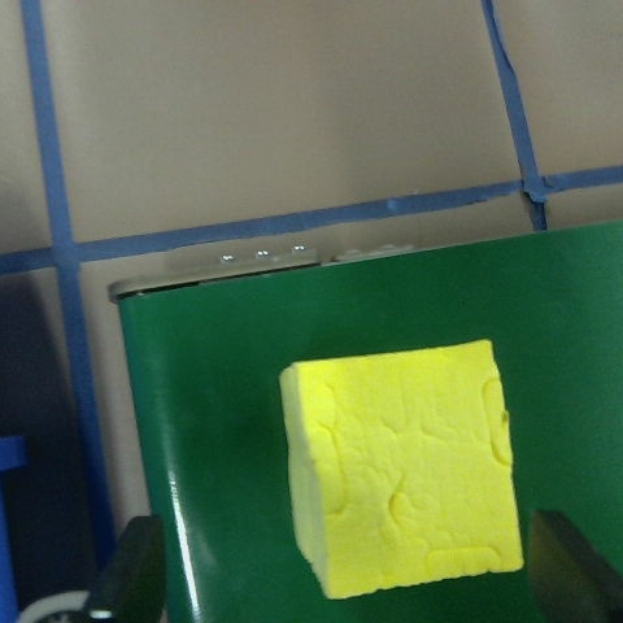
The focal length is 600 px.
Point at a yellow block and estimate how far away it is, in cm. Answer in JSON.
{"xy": [403, 489], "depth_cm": 18.1}
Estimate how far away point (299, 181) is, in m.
0.30
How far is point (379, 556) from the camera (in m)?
0.18
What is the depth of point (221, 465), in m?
0.21
